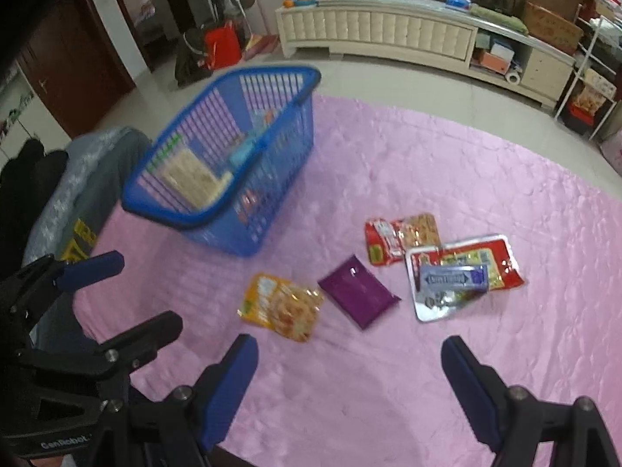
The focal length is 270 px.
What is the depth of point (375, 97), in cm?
106.5
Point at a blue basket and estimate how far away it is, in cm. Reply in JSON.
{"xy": [225, 113], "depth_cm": 33.5}
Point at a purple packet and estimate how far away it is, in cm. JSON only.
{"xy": [356, 291], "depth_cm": 28.8}
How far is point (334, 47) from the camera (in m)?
1.17
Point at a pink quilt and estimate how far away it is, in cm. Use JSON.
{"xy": [356, 415], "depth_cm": 24.2}
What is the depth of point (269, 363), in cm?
26.5
